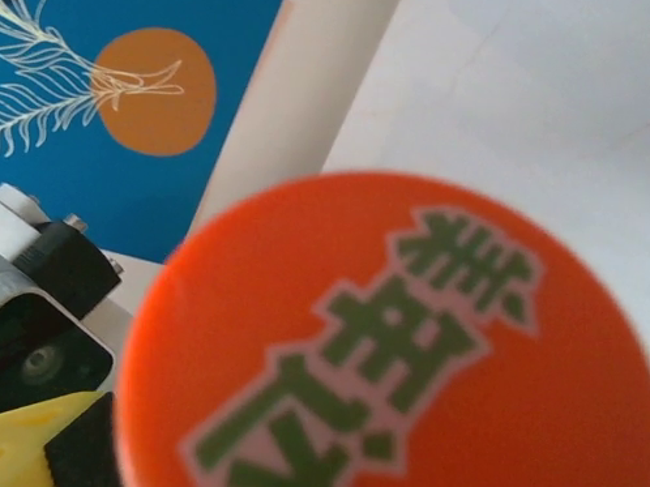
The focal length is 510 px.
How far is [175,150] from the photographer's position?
683 mm

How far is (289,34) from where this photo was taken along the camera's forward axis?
0.697 metres

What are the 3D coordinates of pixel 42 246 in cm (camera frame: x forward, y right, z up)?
(11.3, -6.4, -0.1)

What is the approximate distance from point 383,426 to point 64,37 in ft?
2.171

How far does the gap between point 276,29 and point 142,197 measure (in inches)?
11.44

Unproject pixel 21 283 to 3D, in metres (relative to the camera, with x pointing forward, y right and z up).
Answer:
(0.107, -0.065, -0.009)

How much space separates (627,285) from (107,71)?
58.7 cm

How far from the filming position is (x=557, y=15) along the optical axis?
466 millimetres

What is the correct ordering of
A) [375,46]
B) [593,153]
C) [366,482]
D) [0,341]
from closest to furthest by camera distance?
[366,482] → [0,341] → [593,153] → [375,46]

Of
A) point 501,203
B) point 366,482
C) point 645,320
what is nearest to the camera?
point 366,482

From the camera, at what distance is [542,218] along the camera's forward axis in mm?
426

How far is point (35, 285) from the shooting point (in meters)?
0.111

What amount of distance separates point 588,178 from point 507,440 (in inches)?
15.93

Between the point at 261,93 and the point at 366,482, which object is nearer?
the point at 366,482

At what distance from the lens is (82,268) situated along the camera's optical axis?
121 millimetres

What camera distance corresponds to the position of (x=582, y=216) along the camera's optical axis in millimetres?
399

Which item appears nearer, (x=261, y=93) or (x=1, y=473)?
(x=1, y=473)

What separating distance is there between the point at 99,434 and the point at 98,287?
0.048 metres

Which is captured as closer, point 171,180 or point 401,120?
point 401,120

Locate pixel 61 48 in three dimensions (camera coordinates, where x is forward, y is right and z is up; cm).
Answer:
(57.9, -30.6, 22.7)

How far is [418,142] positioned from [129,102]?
361mm

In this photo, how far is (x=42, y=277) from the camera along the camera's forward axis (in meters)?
0.113

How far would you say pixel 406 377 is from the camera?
5.2 centimetres
